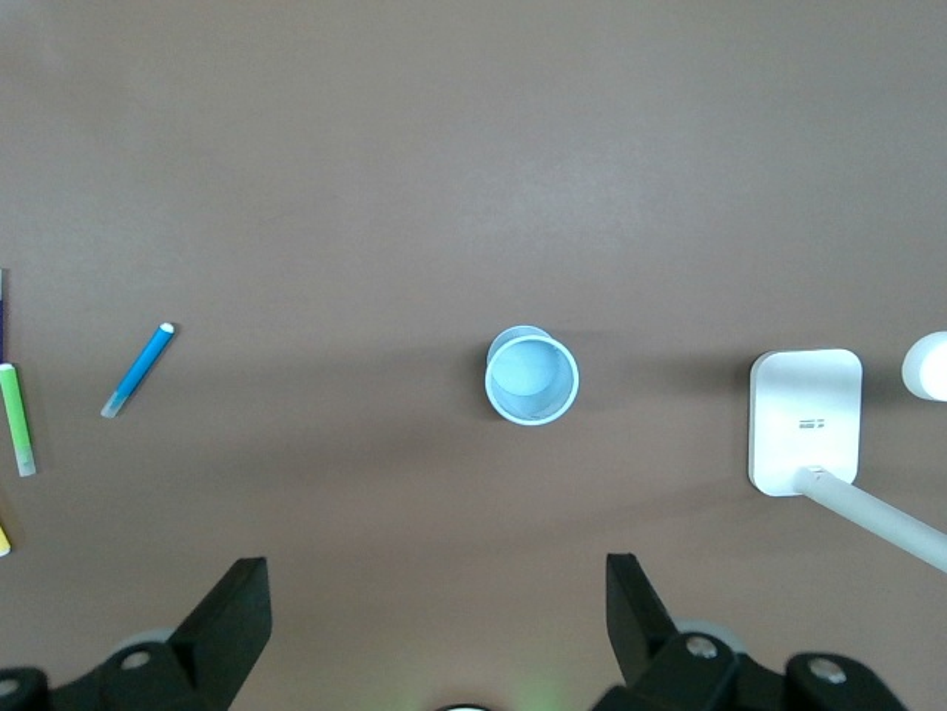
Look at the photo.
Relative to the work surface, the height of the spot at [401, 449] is 0 millimeters.
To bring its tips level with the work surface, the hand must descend 489 millimeters.
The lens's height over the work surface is 642 millimeters.
